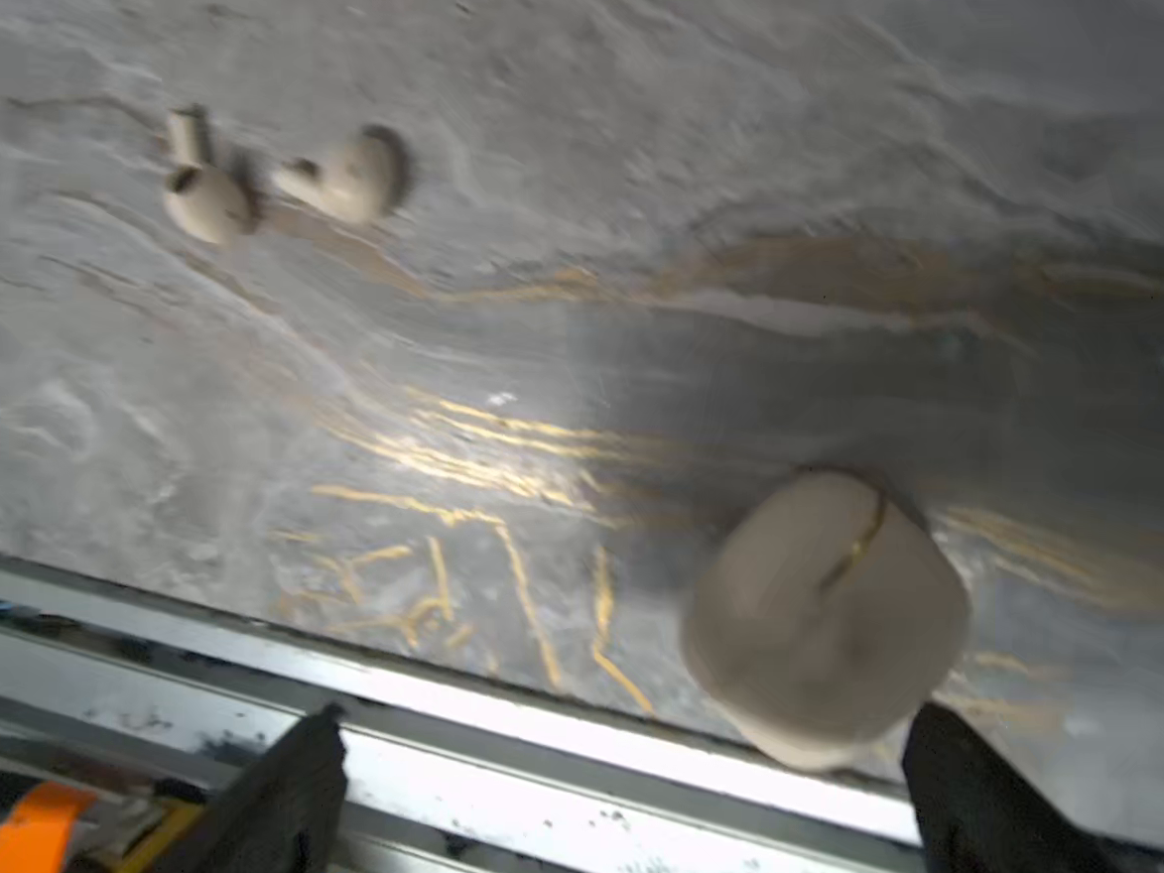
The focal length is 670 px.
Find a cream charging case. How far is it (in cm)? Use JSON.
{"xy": [827, 618], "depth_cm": 12.3}
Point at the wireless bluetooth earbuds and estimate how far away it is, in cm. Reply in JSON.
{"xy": [210, 189], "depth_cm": 15.1}
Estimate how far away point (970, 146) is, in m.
0.129
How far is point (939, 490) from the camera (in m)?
0.138
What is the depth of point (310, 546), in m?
0.173
